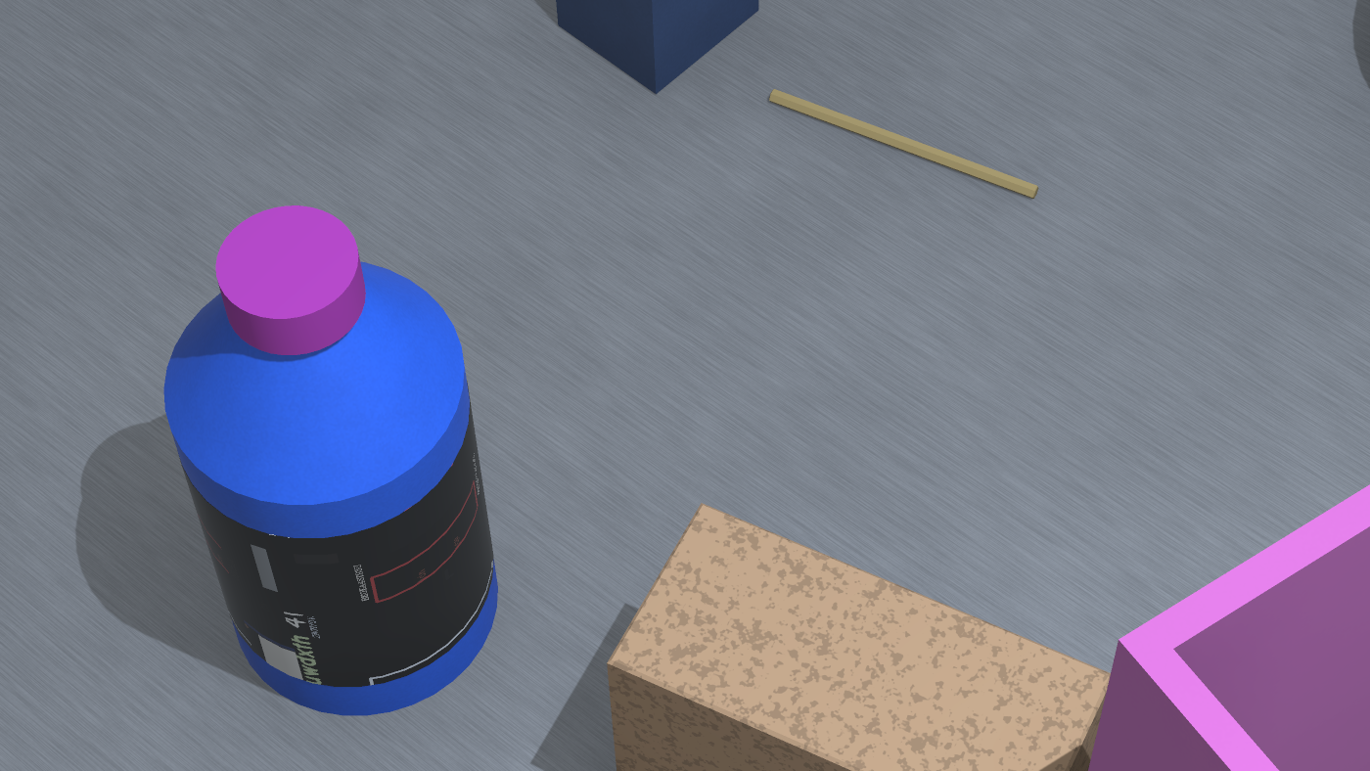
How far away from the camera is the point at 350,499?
578 millimetres

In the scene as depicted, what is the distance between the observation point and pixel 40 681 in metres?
0.664

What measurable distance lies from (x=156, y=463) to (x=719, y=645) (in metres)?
0.191

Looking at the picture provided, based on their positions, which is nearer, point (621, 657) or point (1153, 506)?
point (621, 657)

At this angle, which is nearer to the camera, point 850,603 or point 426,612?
point 850,603

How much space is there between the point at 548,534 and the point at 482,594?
0.038m

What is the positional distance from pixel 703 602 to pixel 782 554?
22 millimetres

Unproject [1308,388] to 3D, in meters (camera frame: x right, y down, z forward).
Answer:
(0.165, 0.001, 0.707)

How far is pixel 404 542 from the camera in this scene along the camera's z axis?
60.1 centimetres

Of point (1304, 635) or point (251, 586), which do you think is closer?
point (1304, 635)

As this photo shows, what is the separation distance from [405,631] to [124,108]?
0.219 m

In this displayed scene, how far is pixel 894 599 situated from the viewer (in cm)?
58.9

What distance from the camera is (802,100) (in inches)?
30.03

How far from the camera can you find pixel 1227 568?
26.61 inches

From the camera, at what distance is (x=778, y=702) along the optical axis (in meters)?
0.575

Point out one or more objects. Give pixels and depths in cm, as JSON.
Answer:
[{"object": "bottle", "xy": [334, 469], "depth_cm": 57.5}]

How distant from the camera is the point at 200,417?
58.1 cm

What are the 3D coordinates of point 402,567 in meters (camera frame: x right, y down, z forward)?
(-0.064, 0.042, 0.608)
